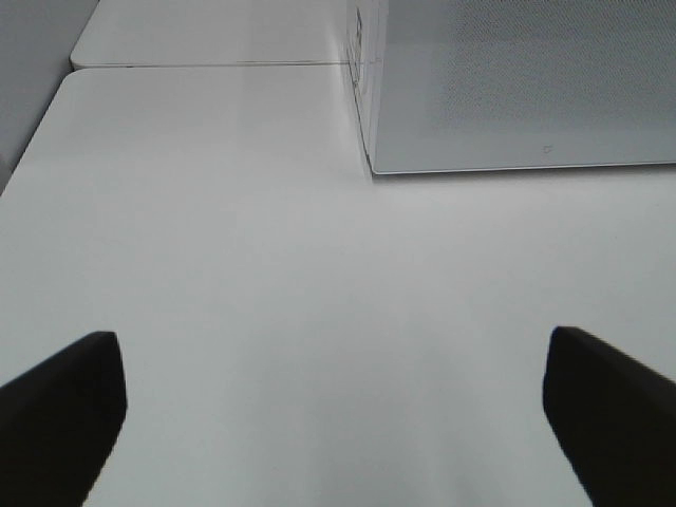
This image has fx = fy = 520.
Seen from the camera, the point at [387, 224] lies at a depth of 0.383 m.
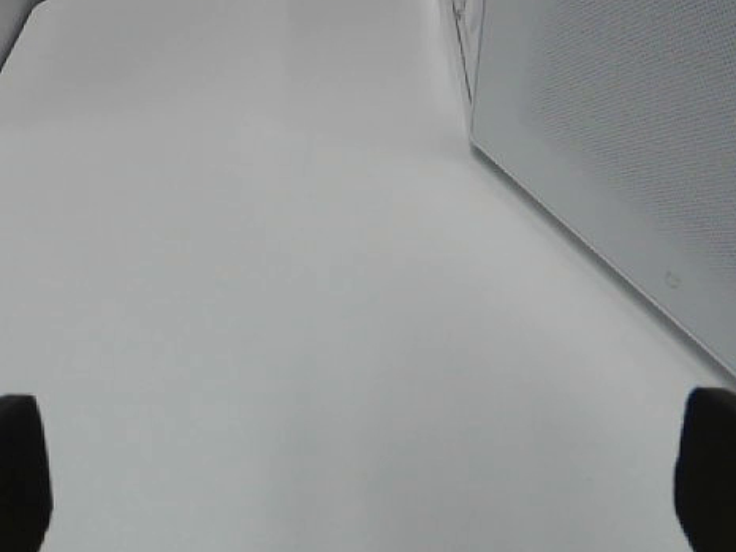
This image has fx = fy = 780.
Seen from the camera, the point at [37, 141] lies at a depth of 0.488 m.
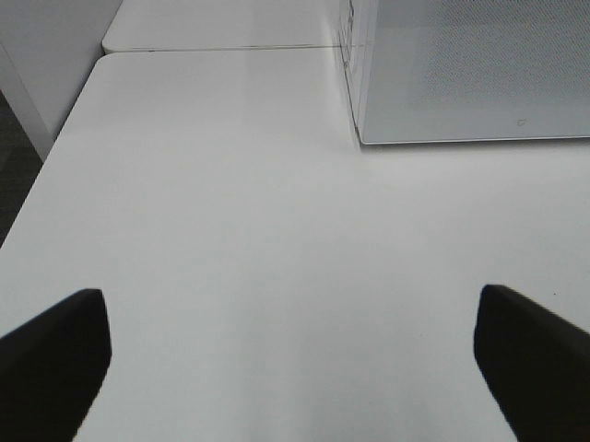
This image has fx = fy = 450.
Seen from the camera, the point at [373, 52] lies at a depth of 0.381 m.
